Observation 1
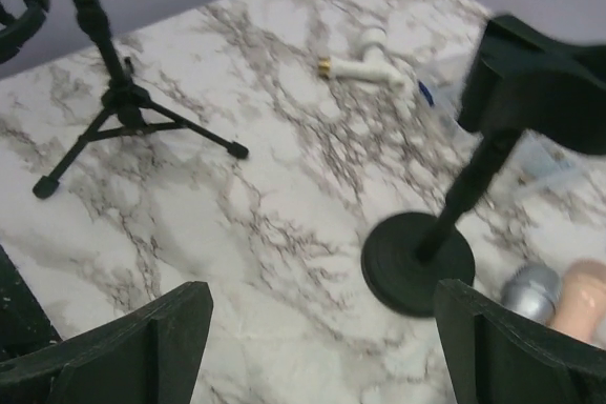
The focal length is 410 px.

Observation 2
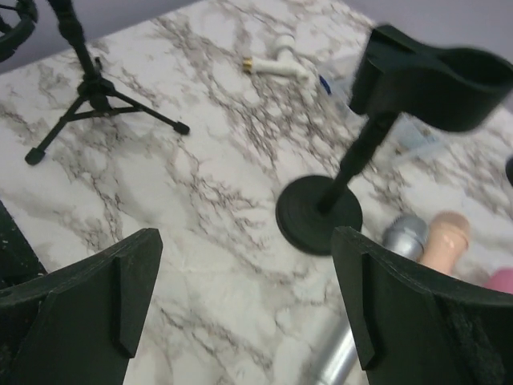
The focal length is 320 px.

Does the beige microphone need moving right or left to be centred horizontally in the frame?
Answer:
Left.
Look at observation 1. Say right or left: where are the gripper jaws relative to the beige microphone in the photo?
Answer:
Left.
